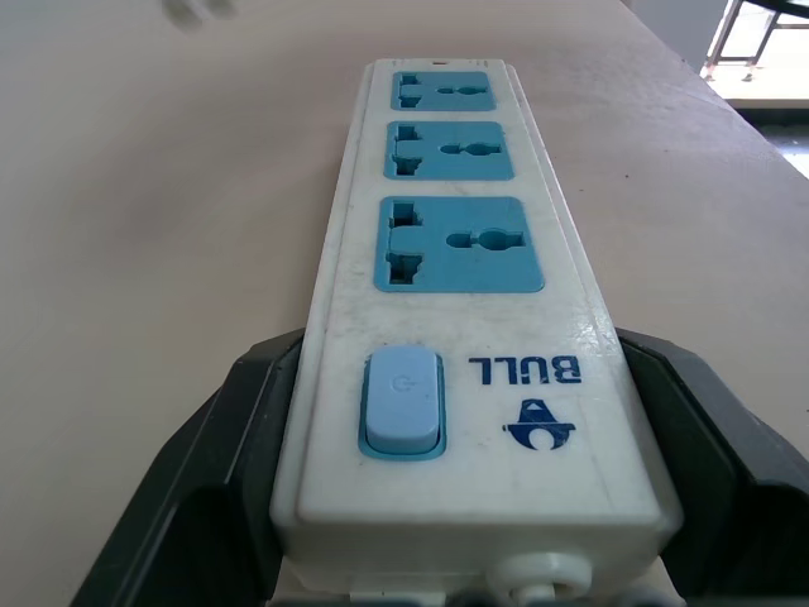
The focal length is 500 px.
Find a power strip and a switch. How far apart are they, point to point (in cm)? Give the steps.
Power strip: pixel (470, 445), depth ≈ 7.1 cm
Switch: pixel (406, 386), depth ≈ 7.4 cm
Gap across the image ≈ 1.2 cm
Depth gap = 7.4 − 7.1 = 0.3 cm
Straight-line distance = √(gap across the image² + depth gap²) = √(1.2² + 0.3²) = 1.2 cm
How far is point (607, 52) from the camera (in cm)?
26.7
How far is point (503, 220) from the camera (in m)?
0.110
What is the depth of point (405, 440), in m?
0.069
